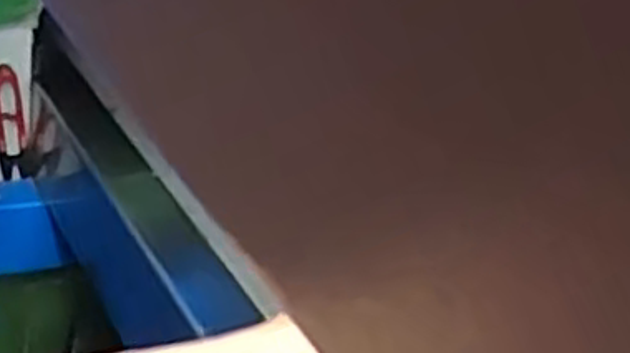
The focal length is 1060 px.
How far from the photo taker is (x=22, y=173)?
771mm

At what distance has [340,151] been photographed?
84.5 cm

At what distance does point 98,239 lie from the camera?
30.03 inches

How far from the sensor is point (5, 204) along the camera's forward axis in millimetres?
740

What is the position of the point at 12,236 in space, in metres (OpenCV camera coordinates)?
(-0.218, 0.043, 0.746)

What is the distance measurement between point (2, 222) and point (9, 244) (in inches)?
0.71

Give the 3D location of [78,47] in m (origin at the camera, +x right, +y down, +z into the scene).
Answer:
(-0.170, -0.093, 0.748)

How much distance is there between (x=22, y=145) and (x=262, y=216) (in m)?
0.209

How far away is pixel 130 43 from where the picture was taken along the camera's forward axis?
2.471 feet

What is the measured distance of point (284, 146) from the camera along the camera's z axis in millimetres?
846

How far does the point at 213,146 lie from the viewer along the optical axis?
2.695 ft

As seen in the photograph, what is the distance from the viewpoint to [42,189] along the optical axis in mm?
783

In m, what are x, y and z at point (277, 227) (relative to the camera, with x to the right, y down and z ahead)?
(-0.030, 0.042, 0.856)

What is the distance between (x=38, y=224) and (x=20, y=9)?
15.7 centimetres

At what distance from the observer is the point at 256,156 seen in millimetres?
840

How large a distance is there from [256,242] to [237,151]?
7.7cm
